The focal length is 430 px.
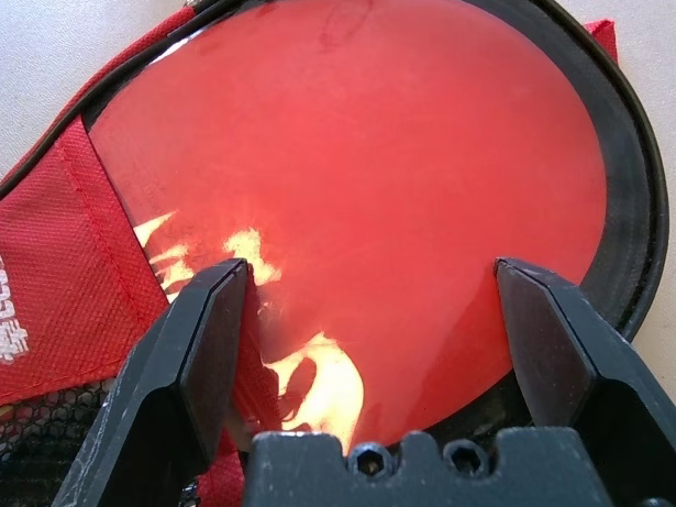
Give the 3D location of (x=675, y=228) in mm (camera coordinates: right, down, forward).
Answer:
(106, -8, 133)

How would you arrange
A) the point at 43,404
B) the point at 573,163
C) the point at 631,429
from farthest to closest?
the point at 573,163, the point at 43,404, the point at 631,429

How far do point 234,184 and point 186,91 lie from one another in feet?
0.13

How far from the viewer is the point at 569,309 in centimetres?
9.2

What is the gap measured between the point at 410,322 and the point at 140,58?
0.13m

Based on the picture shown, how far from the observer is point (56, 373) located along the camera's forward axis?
0.362 feet

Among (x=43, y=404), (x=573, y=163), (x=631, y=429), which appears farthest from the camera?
(x=573, y=163)

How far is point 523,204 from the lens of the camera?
0.14 meters

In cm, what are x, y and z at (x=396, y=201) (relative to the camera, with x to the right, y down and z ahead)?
(1.9, -1.7, 14.0)

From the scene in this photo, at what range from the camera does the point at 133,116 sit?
14.1 centimetres

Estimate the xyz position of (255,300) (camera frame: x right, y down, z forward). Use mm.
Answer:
(-24, 14, 126)

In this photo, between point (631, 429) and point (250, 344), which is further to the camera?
point (250, 344)

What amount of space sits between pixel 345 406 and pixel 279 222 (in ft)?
0.19

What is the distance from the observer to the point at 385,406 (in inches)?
4.73

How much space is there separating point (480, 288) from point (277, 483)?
3.80 inches

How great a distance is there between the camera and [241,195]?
135 mm

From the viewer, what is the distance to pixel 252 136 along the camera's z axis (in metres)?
0.14

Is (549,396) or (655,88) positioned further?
(655,88)

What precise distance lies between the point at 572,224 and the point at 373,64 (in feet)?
0.29

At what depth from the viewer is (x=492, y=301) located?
0.435 ft

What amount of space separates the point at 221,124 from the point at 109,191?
4.1cm

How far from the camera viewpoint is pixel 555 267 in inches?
5.42
